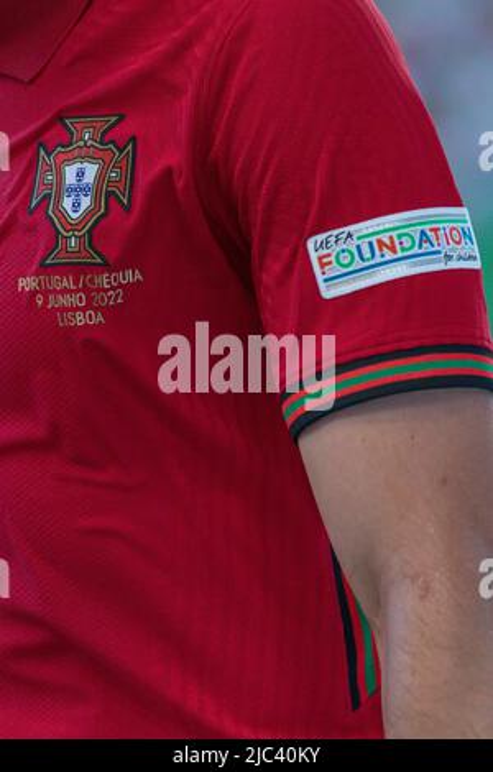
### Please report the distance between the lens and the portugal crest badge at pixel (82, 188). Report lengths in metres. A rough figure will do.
around 1.3 m

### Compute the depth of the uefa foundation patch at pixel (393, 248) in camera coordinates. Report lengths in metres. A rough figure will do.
around 1.2 m

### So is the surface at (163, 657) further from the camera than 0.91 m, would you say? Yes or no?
yes

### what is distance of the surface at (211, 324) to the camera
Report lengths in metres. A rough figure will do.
around 1.3 m

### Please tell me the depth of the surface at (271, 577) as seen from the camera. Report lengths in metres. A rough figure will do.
around 1.4 m

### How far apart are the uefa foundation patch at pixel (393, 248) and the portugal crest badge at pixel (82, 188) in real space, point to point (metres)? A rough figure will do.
around 0.2 m

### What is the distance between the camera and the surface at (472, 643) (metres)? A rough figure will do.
around 1.2 m

